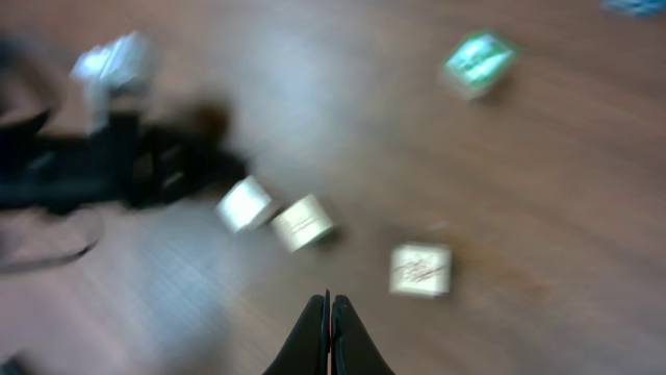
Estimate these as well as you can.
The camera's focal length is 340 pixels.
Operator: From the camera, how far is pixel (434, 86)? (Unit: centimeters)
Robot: roughly 26.3 cm
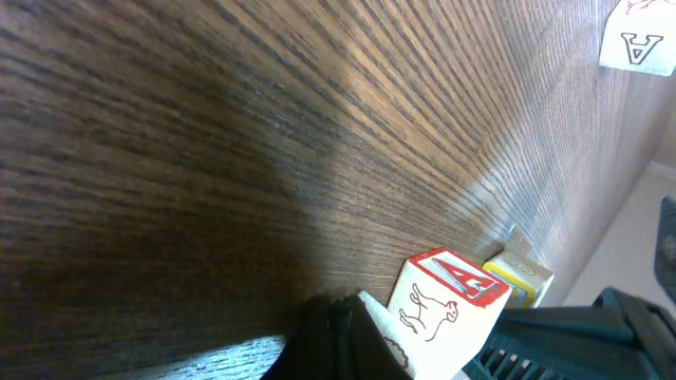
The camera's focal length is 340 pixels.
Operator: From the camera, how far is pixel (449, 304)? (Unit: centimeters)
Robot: roughly 10.9 cm
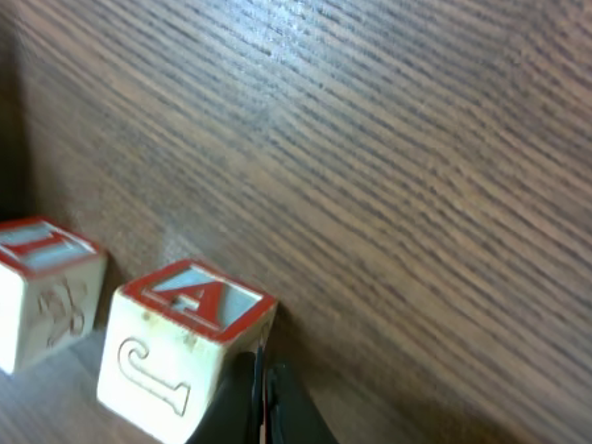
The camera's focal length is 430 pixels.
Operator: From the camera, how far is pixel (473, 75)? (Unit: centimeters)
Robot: roughly 9.0 cm
